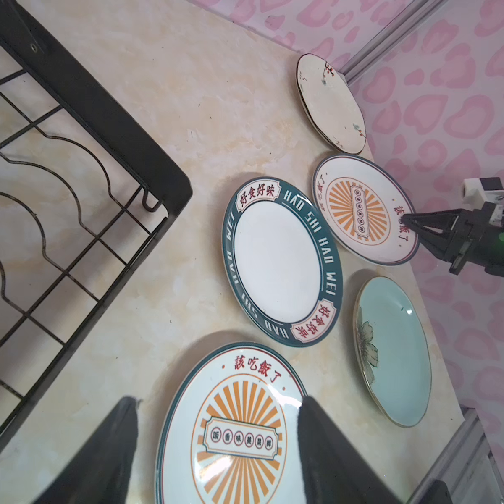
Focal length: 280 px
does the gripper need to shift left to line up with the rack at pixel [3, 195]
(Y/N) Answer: Y
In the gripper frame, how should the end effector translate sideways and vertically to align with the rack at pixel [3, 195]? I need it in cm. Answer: The sideways and vertical offset from the gripper's axis to the rack at pixel [3, 195] is 14.3 cm to the left and 3.4 cm up.
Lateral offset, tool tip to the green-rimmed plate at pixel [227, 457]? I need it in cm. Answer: It comes to 1.3 cm to the right.
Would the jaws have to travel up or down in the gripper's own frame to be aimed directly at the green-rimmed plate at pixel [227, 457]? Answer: To aim directly at the green-rimmed plate at pixel [227, 457], the end effector must shift, in its own frame, down.
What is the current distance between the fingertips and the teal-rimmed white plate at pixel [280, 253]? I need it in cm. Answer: Around 29.9 cm to the teal-rimmed white plate at pixel [280, 253].
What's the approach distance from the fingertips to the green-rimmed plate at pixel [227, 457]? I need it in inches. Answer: About 3.5 in, forward only.
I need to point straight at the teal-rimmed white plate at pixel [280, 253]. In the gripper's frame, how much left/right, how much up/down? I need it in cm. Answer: The in-plane displacement from the gripper axis to the teal-rimmed white plate at pixel [280, 253] amounts to 9.1 cm to the right and 8.2 cm down.
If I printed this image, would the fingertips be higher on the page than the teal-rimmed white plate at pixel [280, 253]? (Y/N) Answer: N.
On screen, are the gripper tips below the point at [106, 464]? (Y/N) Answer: N.
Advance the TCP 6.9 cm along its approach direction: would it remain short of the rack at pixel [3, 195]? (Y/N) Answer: Y
